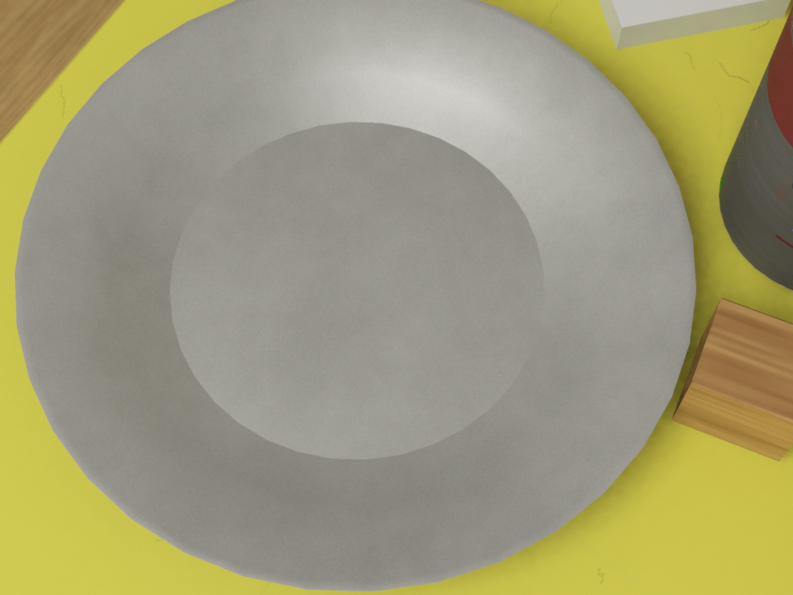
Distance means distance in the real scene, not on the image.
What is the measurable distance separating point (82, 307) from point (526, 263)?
15.2 centimetres

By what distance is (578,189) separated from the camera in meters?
0.49

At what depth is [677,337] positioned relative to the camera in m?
0.45

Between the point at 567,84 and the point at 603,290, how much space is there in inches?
3.06

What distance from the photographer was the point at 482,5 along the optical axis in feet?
1.66

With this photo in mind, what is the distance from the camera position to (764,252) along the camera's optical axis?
47.1 cm

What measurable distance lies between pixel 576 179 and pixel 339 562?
161mm

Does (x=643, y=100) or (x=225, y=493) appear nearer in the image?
(x=225, y=493)

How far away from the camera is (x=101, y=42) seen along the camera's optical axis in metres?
0.53

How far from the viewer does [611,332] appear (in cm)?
46.2

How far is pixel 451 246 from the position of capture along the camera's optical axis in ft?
1.60

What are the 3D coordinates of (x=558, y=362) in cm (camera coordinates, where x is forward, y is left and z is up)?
(46.4, -5.4, -2.2)

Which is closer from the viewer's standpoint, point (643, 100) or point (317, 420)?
point (317, 420)

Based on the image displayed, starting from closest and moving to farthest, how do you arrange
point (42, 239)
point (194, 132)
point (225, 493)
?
point (225, 493) < point (42, 239) < point (194, 132)

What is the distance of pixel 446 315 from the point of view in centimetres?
47.5

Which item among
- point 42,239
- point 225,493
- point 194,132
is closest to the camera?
point 225,493

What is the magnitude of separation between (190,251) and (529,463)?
140 millimetres

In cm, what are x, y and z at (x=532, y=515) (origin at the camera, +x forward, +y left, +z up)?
(42.7, -4.2, -6.7)

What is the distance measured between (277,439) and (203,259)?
0.07 meters

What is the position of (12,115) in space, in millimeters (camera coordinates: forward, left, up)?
(1527, 422, 201)

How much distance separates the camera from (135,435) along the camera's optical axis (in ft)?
1.46

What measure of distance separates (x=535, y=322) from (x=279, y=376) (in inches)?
3.51
